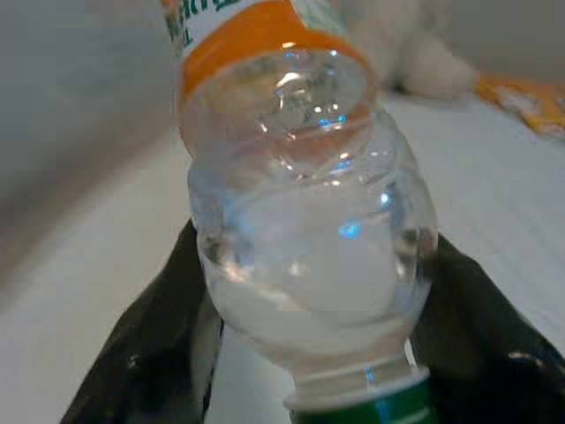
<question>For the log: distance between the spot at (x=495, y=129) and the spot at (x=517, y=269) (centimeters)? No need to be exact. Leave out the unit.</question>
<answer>56</answer>
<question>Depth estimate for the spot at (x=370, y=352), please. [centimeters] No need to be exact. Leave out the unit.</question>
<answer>6</answer>
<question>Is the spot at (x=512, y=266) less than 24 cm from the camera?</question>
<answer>Nope</answer>
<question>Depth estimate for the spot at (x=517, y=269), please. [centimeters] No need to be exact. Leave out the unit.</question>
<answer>39</answer>
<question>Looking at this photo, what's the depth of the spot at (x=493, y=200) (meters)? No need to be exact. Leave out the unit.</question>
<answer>0.52</answer>
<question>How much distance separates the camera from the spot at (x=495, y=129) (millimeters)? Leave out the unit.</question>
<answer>832</answer>
